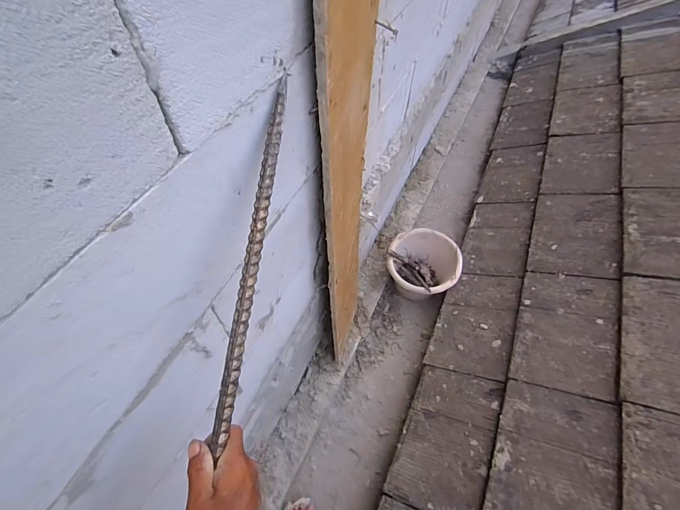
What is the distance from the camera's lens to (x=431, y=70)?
1332 mm

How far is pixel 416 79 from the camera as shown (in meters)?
1.190

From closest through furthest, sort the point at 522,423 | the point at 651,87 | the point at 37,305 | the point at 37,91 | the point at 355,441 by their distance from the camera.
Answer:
the point at 37,91, the point at 37,305, the point at 522,423, the point at 355,441, the point at 651,87

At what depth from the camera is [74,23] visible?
0.720 ft

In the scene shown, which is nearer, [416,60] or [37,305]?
[37,305]

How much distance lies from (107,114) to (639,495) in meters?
1.119

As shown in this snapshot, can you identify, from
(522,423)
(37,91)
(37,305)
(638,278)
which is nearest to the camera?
(37,91)

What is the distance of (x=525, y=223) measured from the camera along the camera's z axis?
1.431m

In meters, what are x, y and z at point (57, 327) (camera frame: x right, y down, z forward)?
(-0.223, 0.057, 0.287)

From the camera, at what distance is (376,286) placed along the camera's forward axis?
58.36 inches

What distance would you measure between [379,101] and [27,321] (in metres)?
0.822

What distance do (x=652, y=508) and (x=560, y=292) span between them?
1.883 feet

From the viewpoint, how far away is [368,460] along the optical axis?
121.4cm

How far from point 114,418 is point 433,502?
874 mm

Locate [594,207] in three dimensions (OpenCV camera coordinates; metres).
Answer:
(0.923, -0.174, 1.322)

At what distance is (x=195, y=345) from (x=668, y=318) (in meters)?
1.163

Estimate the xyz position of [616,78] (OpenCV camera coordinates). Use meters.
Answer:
(1.349, -0.862, 1.779)

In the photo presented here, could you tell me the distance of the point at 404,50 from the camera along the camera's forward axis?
36.15 inches

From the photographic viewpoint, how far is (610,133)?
153.9cm

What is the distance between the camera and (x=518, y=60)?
2.283m

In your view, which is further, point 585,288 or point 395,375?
point 395,375

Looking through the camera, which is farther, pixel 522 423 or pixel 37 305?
pixel 522 423

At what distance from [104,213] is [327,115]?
338 mm
